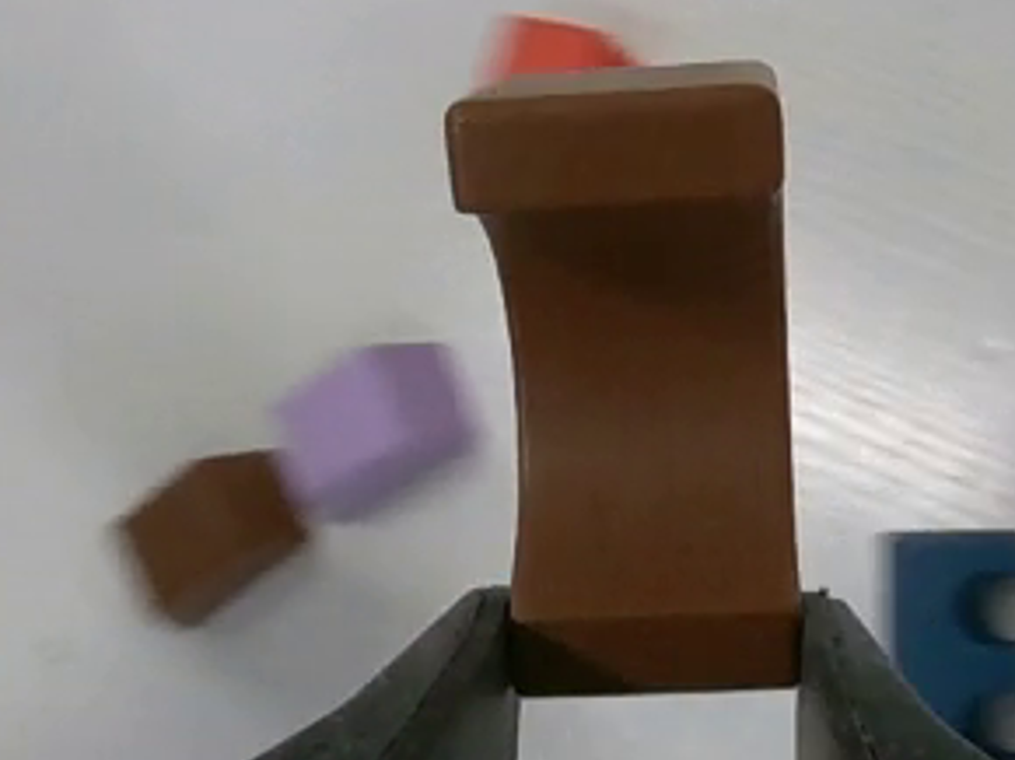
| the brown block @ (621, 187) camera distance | 0.121m |
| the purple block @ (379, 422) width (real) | 0.052m |
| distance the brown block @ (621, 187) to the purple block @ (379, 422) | 0.237m |
